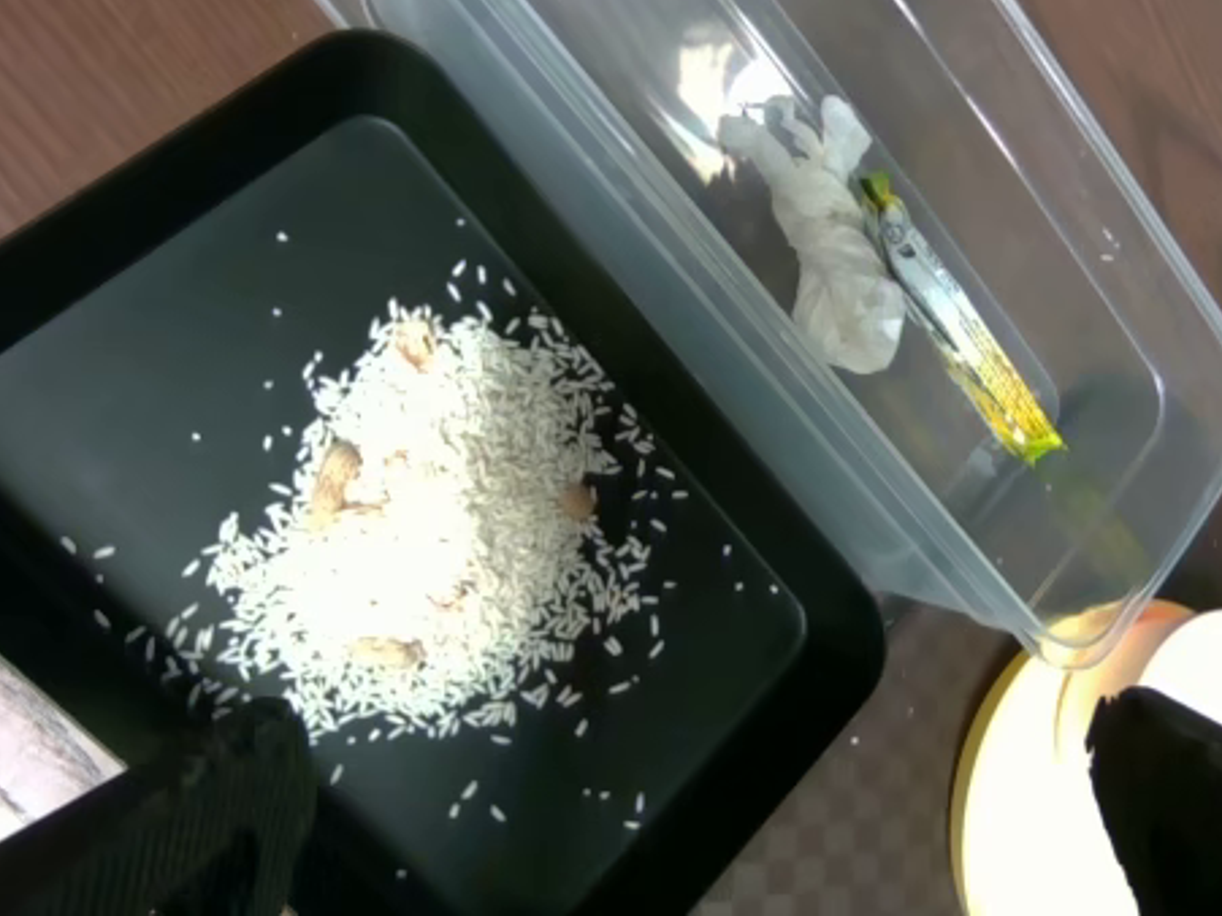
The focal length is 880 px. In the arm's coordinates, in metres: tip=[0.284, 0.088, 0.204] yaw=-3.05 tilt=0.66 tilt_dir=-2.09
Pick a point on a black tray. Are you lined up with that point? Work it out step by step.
Black tray: at (101, 342)
Going straight down, the gripper lands at: (431, 574)
Offset right in the picture ≈ -0.096 m
Offset up in the picture ≈ 0.069 m
Picture right, in the arm's axes = (cos(yaw), sin(yaw)) = (cos(-3.05), sin(-3.05)) = (-0.996, -0.091)
Picture up, in the arm's axes = (-sin(yaw), cos(yaw)) = (0.091, -0.996)
Move = offset right × picture right + offset up × picture up = -0.096 × (-0.996, -0.091) + 0.069 × (0.091, -0.996) = (0.102, -0.060) m
Goal = tip + move = (0.284, 0.088) + (0.102, -0.060) = (0.386, 0.028) m
Distance to move = √(0.102² + (-0.060)²) = 0.118 m
Lined up (within 0.02 m)? 0.118 ≥ 0.02, so no
